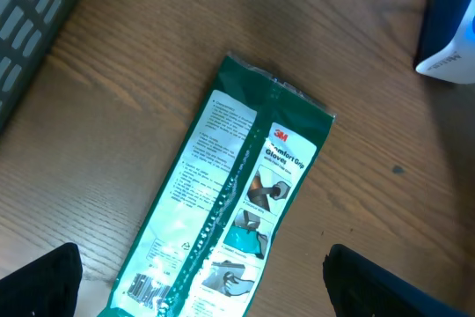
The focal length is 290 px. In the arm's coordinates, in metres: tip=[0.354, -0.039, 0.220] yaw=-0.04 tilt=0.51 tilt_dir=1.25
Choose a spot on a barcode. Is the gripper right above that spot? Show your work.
Barcode: at (149, 291)
Going straight down, the gripper lands at: (171, 198)
Offset right in the image ~ -0.020 m
Offset up in the image ~ -0.091 m
Image right, in the arm's axes = (cos(yaw), sin(yaw)) = (cos(-0.04), sin(-0.04)) = (0.999, -0.040)
Image up, in the arm's axes = (-sin(yaw), cos(yaw)) = (0.040, 0.999)
Move = offset right * image right + offset up * image up = -0.020 * (0.999, -0.040) + (-0.091) * (0.040, 0.999) = (-0.024, -0.090) m
New position = tip + move = (0.354, -0.039) + (-0.024, -0.090) = (0.330, -0.129) m
Length of the move = sqrt((-0.024)**2 + (-0.090)**2) = 0.093 m
Lined up (within 0.02 m)? 0.093 >= 0.02, so no
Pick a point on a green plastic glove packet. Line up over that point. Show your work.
Green plastic glove packet: at (190, 276)
Going straight down, the gripper lands at: (171, 198)
Offset right in the image ~ 0.020 m
Offset up in the image ~ -0.075 m
Image right, in the arm's axes = (cos(yaw), sin(yaw)) = (cos(-0.04), sin(-0.04)) = (0.999, -0.040)
Image up, in the arm's axes = (-sin(yaw), cos(yaw)) = (0.040, 0.999)
Move = offset right * image right + offset up * image up = 0.020 * (0.999, -0.040) + (-0.075) * (0.040, 0.999) = (0.017, -0.076) m
New position = tip + move = (0.354, -0.039) + (0.017, -0.076) = (0.371, -0.115) m
Length of the move = sqrt(0.017**2 + (-0.076)**2) = 0.078 m
Lined up before moving (within 0.02 m)? 0.078 >= 0.02, so no
